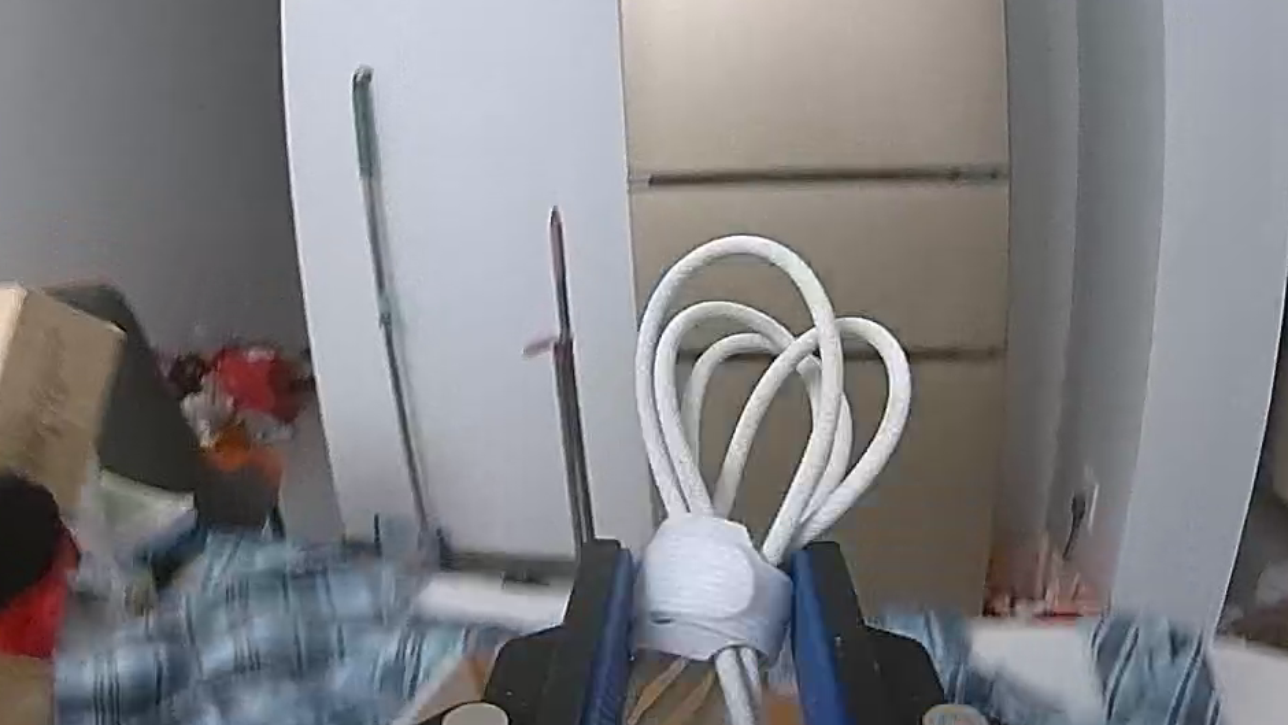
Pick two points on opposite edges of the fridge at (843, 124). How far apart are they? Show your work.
Actual span: about 51.1 cm
Edges: (626, 134), (1005, 117)
Apparent span = sqrt((1005 - 626)^2 + (134 - 117)^2) = 379 px
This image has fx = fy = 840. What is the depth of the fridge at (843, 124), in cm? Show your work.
Distance from the camera = focal length * actual span / apparent span = 840 * 51.1 / 379 = 113.3 cm
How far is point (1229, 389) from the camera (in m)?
1.153
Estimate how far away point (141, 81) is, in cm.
254.1
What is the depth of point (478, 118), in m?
1.658
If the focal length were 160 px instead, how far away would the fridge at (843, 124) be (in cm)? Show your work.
Distance from the camera = focal length * actual span / apparent span = 160 * 51.1 / 379 = 21.6 cm
